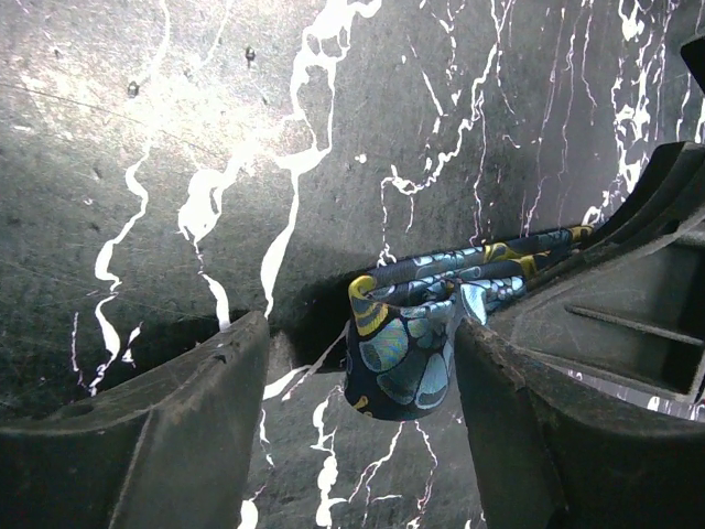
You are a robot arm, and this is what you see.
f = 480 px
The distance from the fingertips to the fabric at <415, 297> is 0.03 m.
